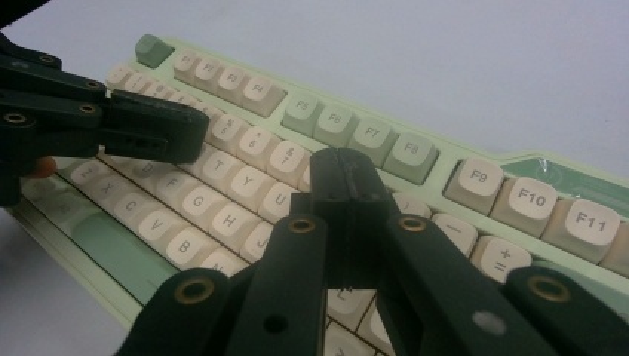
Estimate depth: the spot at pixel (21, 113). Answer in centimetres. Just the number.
10.6
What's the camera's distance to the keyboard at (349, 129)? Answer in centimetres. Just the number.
14.8
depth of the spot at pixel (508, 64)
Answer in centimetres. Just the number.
20.9
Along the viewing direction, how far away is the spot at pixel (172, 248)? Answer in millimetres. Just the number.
135
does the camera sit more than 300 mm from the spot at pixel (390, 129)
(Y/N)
N.
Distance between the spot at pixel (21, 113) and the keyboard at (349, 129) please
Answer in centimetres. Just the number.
12.0
